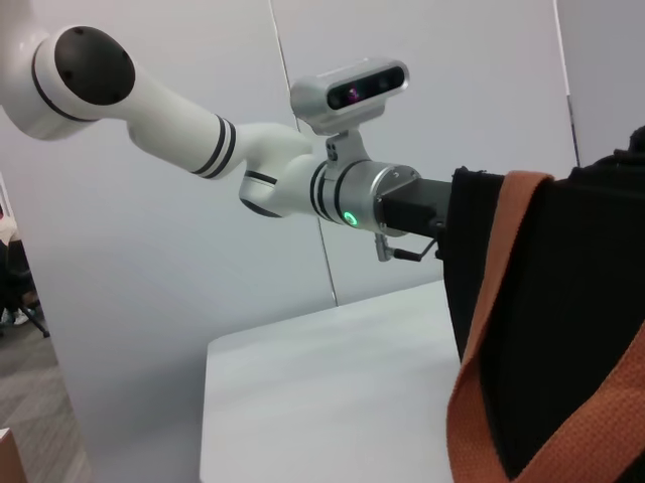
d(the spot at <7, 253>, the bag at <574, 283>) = 382 cm.
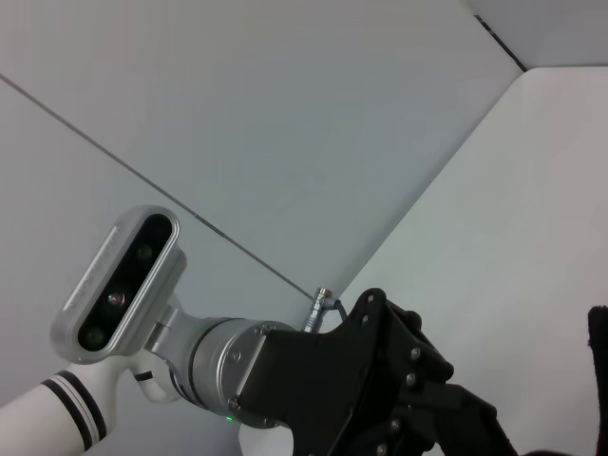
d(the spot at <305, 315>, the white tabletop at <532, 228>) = 34 cm.
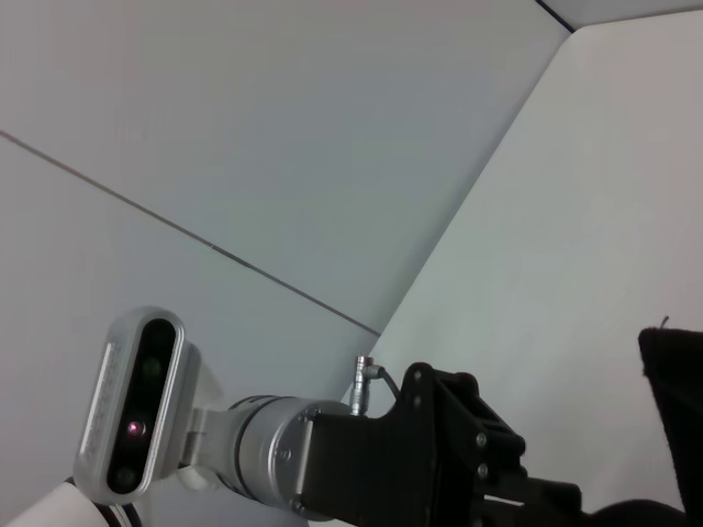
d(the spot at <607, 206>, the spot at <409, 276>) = 28 cm.
